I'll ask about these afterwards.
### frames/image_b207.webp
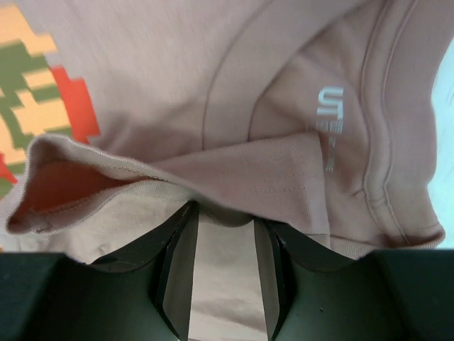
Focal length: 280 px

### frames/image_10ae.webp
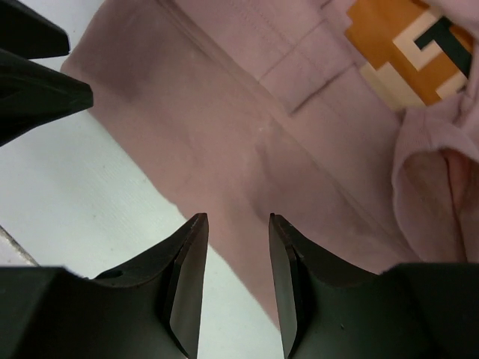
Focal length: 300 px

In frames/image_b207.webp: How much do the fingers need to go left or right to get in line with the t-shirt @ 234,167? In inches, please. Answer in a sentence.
Laterally, the t-shirt @ 234,167 lies away from the gripper tips by 0.2 inches right.
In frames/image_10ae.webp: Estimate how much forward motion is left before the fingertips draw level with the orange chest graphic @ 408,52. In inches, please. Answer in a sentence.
Measured along the approach axis, the fingertips are short of the orange chest graphic @ 408,52 by 2.5 inches.
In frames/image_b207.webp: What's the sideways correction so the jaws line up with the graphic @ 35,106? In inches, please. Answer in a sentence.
The TCP must translate sideways to align with the graphic @ 35,106, by 3.7 inches left.
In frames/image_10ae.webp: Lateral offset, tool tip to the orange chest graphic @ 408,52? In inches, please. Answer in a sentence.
Laterally, the orange chest graphic @ 408,52 lies away from the gripper tips by 3.4 inches right.
